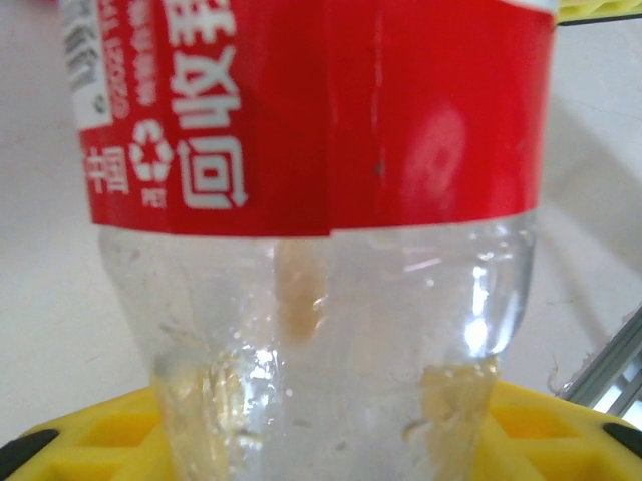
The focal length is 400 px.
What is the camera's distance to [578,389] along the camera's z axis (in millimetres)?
239

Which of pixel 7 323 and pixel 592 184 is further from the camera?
pixel 592 184

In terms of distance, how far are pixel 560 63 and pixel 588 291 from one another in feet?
0.577

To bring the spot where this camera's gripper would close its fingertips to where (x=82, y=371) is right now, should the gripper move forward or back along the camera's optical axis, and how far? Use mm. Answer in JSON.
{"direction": "forward", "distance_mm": 73}

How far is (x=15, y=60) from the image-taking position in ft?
0.613

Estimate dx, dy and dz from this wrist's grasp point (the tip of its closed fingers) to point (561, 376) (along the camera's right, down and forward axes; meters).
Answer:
(0.144, 0.048, 0.144)

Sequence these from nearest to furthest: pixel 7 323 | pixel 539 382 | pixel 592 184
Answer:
1. pixel 7 323
2. pixel 539 382
3. pixel 592 184

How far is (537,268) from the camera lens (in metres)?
0.251

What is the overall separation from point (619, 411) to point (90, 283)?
0.310 meters

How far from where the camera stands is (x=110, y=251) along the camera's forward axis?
180 mm

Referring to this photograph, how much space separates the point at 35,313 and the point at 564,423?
192 mm

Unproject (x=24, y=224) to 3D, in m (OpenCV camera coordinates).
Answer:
(-0.131, -0.007, 0.173)

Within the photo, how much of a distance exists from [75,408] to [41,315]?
4.2cm

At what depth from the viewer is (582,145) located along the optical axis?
0.289 metres

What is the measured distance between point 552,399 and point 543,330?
7.71 inches

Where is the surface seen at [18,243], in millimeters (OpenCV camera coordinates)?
(-132, 1, 171)

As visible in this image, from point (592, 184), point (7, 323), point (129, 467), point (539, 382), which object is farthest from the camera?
point (592, 184)

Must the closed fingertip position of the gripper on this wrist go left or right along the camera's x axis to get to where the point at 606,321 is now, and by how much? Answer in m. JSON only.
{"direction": "right", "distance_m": 0.187}

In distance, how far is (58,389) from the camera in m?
0.163

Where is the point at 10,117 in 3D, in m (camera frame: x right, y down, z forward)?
(-0.144, -0.057, 0.181)

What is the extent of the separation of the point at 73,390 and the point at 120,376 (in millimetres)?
18

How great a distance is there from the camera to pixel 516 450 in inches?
2.24

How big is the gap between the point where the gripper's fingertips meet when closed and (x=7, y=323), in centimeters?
15.0

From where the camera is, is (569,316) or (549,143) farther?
(549,143)

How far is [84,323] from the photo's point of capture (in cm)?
17.1

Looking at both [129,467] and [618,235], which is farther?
[618,235]

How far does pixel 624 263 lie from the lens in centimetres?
27.4
